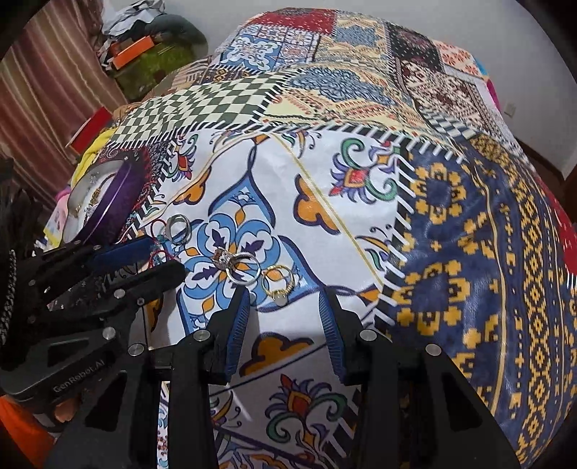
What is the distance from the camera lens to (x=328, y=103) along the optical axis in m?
0.16

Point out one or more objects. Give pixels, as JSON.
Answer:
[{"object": "gold ring", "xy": [278, 280]}]

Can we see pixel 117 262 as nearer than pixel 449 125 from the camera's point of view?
Yes

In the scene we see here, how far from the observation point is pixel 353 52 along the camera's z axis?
13.12 inches

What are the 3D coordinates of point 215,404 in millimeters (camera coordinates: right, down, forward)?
(-37, 94, 98)

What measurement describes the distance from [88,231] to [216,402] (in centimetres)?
16.4

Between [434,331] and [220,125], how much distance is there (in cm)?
20.2

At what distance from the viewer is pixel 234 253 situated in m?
0.14

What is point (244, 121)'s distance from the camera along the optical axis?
0.16 metres

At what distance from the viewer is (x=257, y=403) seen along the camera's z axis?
98 millimetres

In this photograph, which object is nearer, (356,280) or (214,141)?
(356,280)

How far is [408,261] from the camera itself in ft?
0.37

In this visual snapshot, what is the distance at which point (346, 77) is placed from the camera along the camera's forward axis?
22.1 centimetres

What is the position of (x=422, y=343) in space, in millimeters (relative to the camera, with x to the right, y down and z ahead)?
(65, 49, 79)

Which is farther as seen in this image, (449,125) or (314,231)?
(449,125)

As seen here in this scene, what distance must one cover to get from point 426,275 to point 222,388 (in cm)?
12.8

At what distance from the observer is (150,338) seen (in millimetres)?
119

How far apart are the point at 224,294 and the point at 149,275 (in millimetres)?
47
